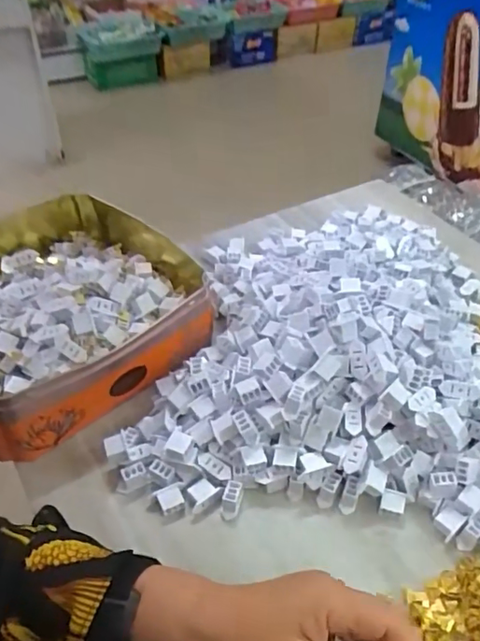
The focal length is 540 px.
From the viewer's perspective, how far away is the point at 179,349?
0.541 metres

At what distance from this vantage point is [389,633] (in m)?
0.275

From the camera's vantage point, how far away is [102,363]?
44.9 cm

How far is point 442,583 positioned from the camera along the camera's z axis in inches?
14.76

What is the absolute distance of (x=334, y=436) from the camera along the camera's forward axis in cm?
43.6

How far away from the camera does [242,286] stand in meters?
0.600

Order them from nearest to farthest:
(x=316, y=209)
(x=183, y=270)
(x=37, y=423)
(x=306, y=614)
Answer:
(x=306, y=614), (x=37, y=423), (x=183, y=270), (x=316, y=209)

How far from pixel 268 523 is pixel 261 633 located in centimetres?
13.7

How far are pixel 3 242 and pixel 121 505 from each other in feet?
1.262

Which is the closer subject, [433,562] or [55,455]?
[433,562]

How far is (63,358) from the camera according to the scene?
1.562ft

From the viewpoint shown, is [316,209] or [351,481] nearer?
[351,481]

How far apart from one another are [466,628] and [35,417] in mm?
359

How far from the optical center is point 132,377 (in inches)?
19.53

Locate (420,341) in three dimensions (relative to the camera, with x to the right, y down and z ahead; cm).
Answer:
(15.7, 2.0, 46.7)

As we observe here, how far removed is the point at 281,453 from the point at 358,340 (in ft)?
0.379

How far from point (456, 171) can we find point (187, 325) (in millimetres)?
1811

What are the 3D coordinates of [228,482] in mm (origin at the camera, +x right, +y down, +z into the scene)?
(-9, 132, 424)

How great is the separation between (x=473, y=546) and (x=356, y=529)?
0.294ft

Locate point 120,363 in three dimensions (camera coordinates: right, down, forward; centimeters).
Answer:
(-10.3, 3.9, 46.5)

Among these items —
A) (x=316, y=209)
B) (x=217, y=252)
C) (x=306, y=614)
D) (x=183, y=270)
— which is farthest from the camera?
(x=316, y=209)

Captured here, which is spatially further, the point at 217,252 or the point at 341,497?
the point at 217,252

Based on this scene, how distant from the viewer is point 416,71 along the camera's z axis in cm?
204.2
